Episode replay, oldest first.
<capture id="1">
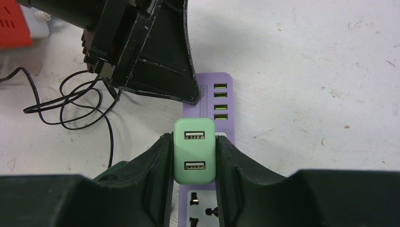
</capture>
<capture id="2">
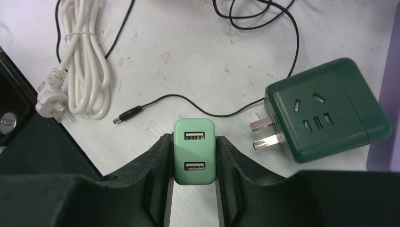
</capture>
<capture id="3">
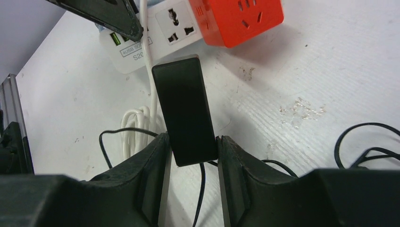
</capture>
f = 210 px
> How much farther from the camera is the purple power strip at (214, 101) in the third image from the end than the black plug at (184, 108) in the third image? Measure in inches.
2.7 in
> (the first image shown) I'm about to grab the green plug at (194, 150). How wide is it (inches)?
approximately 1.0 in
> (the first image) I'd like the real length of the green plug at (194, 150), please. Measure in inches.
approximately 1.5 in
